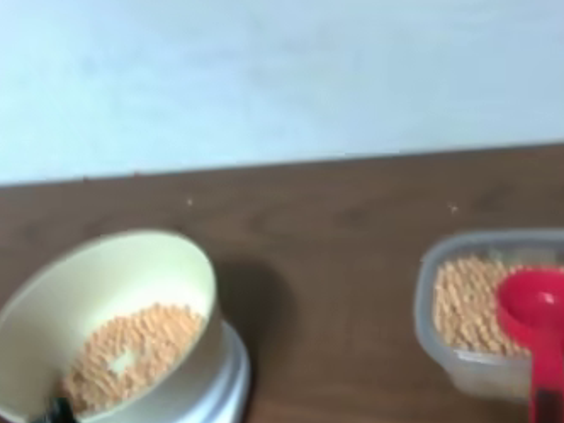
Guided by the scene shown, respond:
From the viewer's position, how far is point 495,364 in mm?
317

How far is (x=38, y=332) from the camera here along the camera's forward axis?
1.421 ft

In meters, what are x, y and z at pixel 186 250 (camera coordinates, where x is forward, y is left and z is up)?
(0.437, 0.073, -0.031)

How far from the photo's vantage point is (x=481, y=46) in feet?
1.736

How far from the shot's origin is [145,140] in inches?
27.31

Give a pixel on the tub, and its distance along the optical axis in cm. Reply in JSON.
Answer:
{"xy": [495, 376], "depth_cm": 32.8}

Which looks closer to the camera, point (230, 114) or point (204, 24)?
point (204, 24)

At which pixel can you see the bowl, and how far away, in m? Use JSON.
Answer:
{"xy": [56, 318], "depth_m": 0.447}

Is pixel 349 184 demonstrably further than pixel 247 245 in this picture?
Yes

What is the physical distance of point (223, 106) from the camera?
634 mm

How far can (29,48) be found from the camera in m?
0.643

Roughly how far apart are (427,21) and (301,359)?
33.6 centimetres

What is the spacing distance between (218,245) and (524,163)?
0.332 metres

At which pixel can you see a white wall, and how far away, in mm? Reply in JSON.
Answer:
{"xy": [345, 38], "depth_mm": 552}

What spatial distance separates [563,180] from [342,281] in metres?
0.246

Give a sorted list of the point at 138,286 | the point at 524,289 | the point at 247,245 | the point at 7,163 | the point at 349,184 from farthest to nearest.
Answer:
1. the point at 7,163
2. the point at 349,184
3. the point at 247,245
4. the point at 138,286
5. the point at 524,289

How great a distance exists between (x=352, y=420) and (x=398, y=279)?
0.461 ft

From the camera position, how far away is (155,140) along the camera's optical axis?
69.0 cm

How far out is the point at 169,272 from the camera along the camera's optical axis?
0.459 meters

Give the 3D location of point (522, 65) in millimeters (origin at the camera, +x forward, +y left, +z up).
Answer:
(531, -239, 145)
